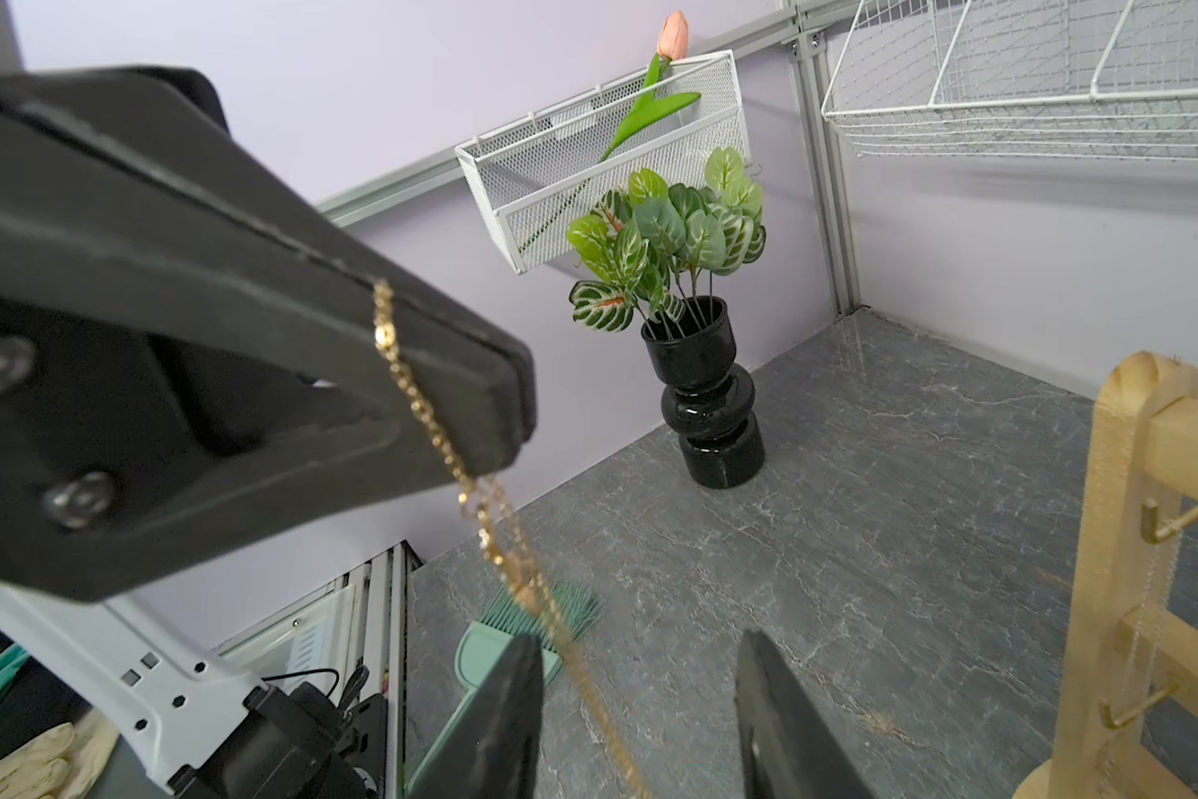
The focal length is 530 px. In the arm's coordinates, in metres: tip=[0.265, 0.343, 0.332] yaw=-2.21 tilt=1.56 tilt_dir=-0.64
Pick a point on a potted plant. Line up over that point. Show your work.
Potted plant: at (671, 233)
Spot straight below the gripper: (636, 668)
Gap right in the image ≈ 0.019 m
Gap up in the image ≈ 0.425 m
Image right, in the arm's axes = (cos(yaw), sin(yaw)) = (cos(-2.21), sin(-2.21)) = (-0.597, -0.803)
Image up, in the arm's axes = (-sin(yaw), cos(yaw)) = (0.803, -0.597)
Move = gap right * image right + gap up * image up = 0.019 * (-0.597, -0.803) + 0.425 * (0.803, -0.597) = (0.330, -0.269) m
New position = tip + move = (0.265, 0.343) + (0.330, -0.269) = (0.595, 0.074) m
Distance to move = sqrt(0.330^2 + (-0.269)^2) = 0.426 m
Already lined up (within 0.02 m)? 0.426 >= 0.02, so no
